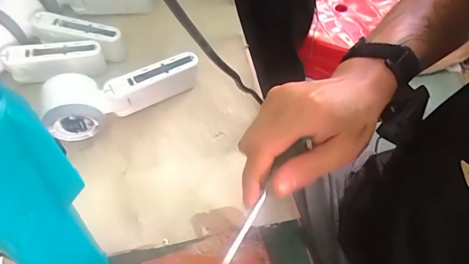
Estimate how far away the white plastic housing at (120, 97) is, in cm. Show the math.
Opposite edges: (42, 112), (194, 85)
Real size ~ 16.6 cm
Apparent size = sqrt((194 - 42)**2 + (112 - 85)**2) = 154 px
Focal length ~ 370 px
Depth = focal length * real size / apparent size = 370 * 16.6 / 154 = 39.9 cm
